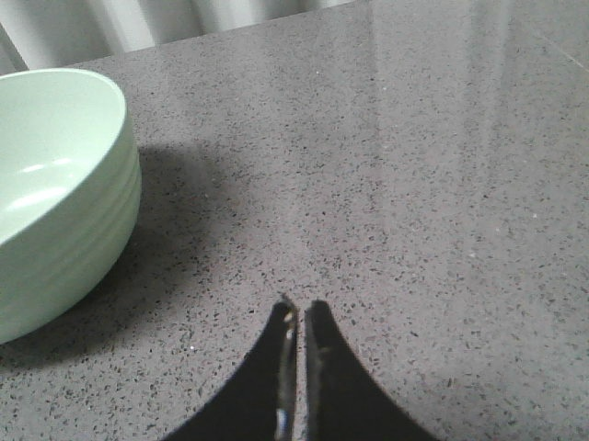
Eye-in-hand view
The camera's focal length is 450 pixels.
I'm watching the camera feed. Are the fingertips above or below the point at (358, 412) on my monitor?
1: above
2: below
1
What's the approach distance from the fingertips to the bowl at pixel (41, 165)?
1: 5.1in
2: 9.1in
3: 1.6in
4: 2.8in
2
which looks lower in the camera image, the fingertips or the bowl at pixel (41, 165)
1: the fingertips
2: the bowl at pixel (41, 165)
1
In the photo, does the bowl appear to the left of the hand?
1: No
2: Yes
2
